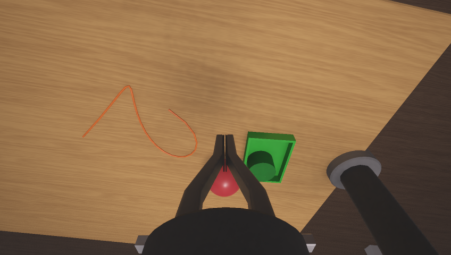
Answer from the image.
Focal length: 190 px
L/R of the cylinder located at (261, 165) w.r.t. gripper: right
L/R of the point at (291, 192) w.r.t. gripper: right
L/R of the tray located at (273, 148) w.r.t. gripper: right
